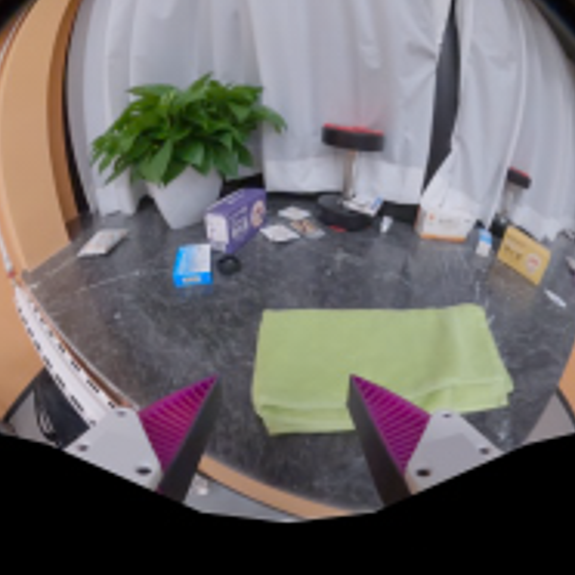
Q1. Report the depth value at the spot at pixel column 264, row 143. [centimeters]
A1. The spot at pixel column 264, row 143 sits about 67.1 centimeters away.

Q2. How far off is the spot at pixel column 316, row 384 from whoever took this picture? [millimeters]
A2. About 311 millimeters from the camera.

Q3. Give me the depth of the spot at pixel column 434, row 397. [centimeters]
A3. That's 28.2 centimeters.

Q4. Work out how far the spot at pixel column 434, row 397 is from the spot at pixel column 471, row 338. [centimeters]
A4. Just about 14.0 centimeters.

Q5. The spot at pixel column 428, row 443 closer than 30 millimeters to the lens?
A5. No.

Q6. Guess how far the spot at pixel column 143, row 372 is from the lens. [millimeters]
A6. Depth: 335 millimeters.

